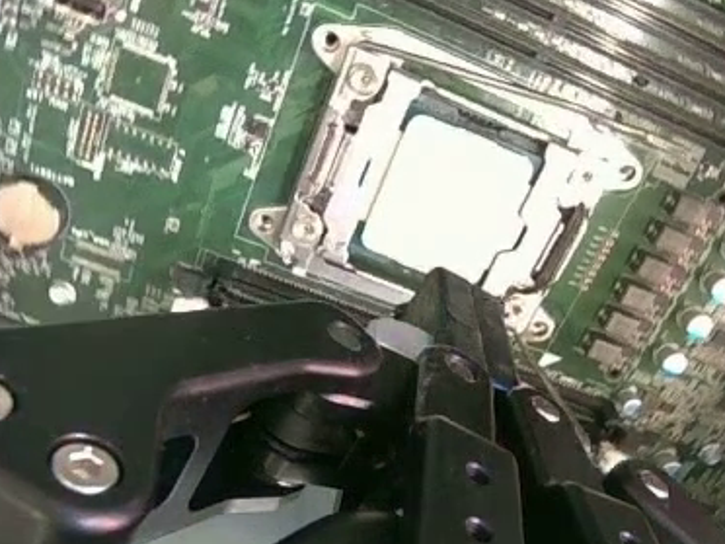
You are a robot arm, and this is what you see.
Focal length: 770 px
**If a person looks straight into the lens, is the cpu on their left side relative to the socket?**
Yes.

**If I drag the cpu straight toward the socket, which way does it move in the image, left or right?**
Left.

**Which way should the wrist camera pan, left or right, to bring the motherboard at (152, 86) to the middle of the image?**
Left.

